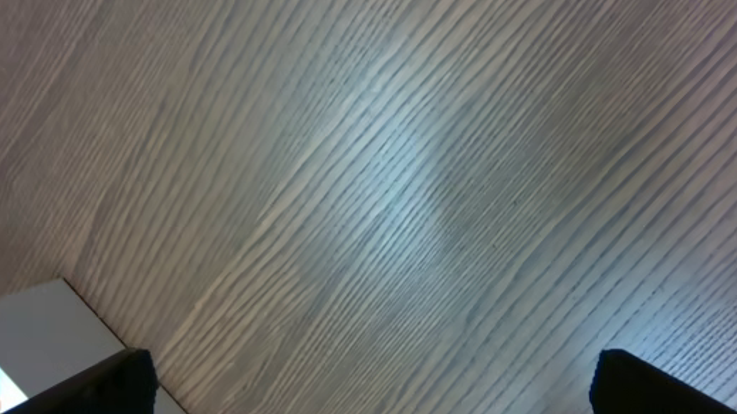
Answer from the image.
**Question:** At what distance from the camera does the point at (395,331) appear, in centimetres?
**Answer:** 34.1

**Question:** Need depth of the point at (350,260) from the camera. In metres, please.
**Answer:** 0.342

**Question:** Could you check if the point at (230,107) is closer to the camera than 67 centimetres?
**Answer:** yep

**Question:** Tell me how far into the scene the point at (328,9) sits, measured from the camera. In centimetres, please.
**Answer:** 32.2

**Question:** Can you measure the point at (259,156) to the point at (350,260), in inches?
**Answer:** 4.1

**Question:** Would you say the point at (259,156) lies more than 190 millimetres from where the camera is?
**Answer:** yep

